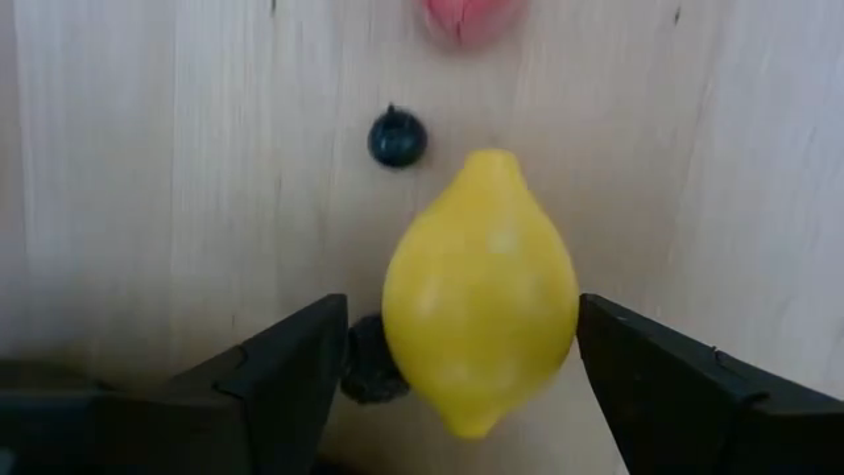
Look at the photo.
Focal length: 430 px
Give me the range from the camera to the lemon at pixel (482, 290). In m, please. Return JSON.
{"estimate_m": 0.090}
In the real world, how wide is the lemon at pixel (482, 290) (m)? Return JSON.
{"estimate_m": 0.048}
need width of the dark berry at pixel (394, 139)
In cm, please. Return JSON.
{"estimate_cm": 1.5}
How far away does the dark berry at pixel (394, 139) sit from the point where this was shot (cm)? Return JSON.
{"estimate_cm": 10.9}
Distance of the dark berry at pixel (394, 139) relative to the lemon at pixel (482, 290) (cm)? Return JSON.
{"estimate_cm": 4.5}
